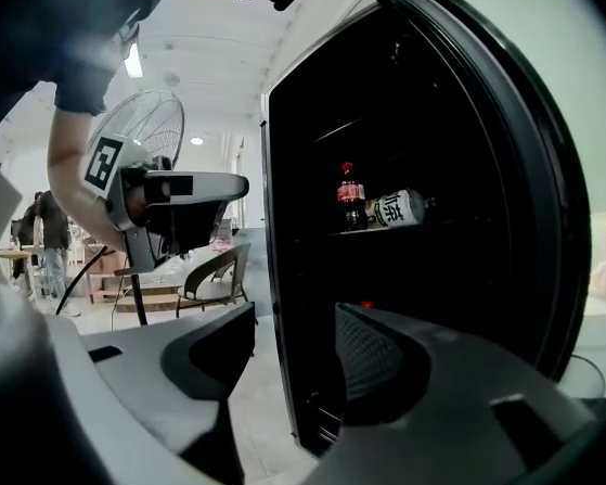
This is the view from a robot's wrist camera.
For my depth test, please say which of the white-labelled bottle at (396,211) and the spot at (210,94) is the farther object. I'd go with the spot at (210,94).
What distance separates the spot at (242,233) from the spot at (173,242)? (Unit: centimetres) Close to 127.8 centimetres.
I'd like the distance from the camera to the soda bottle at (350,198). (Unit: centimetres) About 33.5 centimetres.
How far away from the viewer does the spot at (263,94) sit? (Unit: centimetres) 31.6 centimetres from the camera.
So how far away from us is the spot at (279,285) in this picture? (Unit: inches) Roughly 12.3 inches.
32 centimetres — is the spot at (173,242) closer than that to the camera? yes
